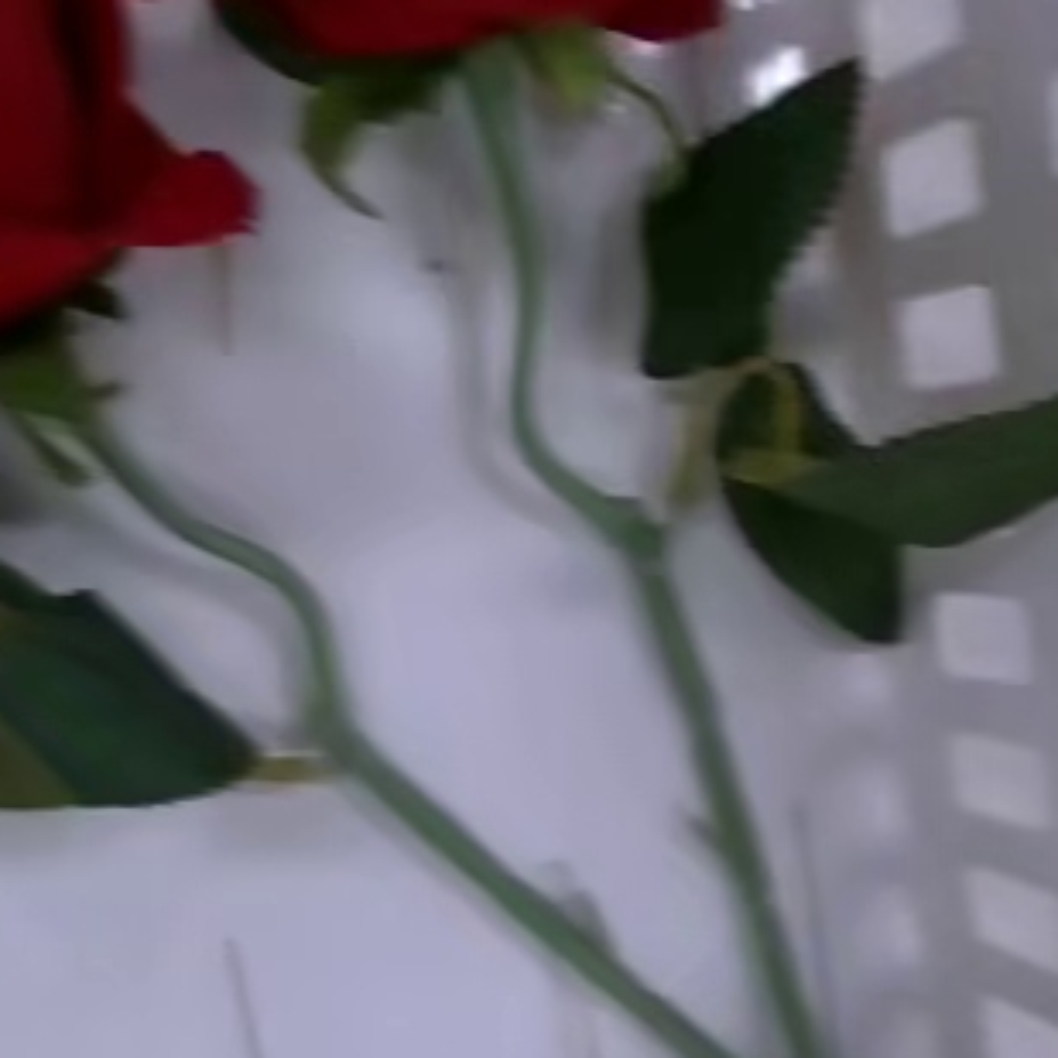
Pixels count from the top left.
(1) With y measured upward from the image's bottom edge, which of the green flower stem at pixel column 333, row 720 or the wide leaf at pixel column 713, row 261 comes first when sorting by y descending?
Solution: the wide leaf
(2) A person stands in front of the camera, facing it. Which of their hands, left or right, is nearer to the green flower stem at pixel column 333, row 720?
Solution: right
